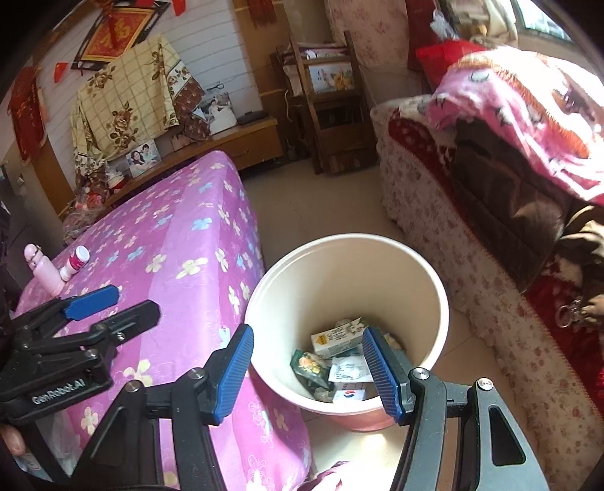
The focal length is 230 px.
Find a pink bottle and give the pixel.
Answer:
(43, 270)

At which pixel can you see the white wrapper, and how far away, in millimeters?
[349,370], 345 millimeters

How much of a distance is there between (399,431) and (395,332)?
251 millimetres

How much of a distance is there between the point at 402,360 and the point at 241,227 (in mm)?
495

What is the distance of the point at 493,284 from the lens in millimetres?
365

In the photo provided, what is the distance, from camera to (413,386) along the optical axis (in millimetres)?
71

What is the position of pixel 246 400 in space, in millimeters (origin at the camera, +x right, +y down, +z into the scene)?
(-63, 141, 210)

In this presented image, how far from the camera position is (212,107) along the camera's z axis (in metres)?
1.25

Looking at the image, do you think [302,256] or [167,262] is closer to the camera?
[167,262]

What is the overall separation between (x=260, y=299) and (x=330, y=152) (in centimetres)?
114.2

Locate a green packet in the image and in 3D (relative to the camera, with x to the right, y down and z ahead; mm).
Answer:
[307, 364], at (3, 173, 385)

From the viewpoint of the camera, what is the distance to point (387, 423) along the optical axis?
41.9 cm

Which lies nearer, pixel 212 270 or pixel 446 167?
pixel 212 270

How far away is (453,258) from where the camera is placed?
1.680 ft

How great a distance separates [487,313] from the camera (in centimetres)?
42.2

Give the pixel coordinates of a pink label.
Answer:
[75, 262]

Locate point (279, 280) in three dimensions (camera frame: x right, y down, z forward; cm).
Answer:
(-4.0, 2.2, 35.9)

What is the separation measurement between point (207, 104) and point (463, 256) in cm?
172.2

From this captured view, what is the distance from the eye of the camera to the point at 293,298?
0.40m

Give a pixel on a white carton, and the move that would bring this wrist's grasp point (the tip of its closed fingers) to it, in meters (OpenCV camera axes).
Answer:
(334, 337), offset (0.055, 0.105, 0.315)

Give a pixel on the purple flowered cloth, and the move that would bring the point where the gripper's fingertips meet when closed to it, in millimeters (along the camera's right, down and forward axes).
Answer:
(181, 234), offset (-197, -87, 198)

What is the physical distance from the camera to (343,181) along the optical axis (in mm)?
1246

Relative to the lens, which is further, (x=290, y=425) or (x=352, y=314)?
(x=352, y=314)
